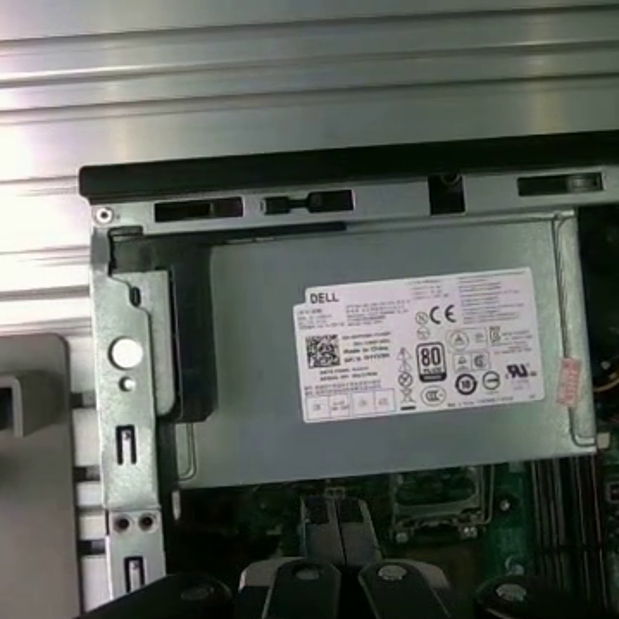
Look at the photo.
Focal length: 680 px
(1) If the hand sits mid-frame, which side of it, left or right, has less room to spare because of the small pink sticker @ (569, 366)?
Solution: right
(2) Splitting the image down the middle and listing items per half, on which half's list, left or right, does the small pink sticker @ (569, 366) not appear?
Solution: left
